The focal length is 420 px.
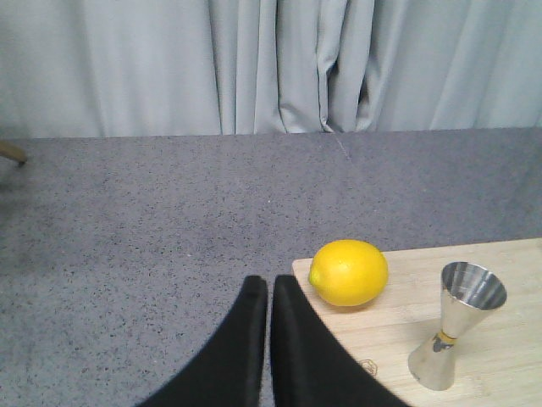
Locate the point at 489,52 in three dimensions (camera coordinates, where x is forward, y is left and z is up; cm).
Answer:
(75.3, -38.8, 23.8)

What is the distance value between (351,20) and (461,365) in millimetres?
499

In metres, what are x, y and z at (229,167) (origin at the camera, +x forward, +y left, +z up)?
(0.662, 0.066, 0.030)

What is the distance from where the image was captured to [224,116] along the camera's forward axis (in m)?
0.737

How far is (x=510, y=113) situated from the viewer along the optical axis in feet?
2.751

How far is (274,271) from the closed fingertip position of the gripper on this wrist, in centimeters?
38.3

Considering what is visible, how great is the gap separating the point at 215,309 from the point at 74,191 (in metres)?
0.286

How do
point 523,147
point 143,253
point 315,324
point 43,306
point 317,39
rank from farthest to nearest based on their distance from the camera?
point 523,147 → point 317,39 → point 143,253 → point 43,306 → point 315,324

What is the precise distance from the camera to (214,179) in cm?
63.5

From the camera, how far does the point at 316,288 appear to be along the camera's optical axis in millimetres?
415

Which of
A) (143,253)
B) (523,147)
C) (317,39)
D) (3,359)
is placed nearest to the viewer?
(3,359)

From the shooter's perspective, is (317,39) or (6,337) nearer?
(6,337)

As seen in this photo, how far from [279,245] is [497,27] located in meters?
0.553

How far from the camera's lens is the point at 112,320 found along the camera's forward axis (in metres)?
0.428

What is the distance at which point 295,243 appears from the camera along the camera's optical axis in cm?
53.5

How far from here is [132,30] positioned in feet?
2.091

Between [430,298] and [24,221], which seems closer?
[430,298]

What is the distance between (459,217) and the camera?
0.599 meters

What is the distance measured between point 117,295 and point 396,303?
0.300 metres

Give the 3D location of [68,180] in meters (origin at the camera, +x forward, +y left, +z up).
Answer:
(0.608, 0.294, 0.009)

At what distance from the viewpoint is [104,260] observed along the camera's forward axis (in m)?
0.492

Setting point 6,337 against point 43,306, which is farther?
point 43,306

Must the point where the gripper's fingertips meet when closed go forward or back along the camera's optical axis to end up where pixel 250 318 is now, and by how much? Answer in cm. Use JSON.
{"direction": "back", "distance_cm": 2.8}

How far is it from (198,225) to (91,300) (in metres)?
0.156

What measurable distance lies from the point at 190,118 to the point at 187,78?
7.3 cm

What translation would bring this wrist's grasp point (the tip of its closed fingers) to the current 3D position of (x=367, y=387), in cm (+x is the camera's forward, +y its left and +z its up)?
(-4.8, -1.6, 0.1)

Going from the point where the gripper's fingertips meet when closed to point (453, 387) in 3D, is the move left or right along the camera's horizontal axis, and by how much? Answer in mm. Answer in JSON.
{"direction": "right", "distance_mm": 162}
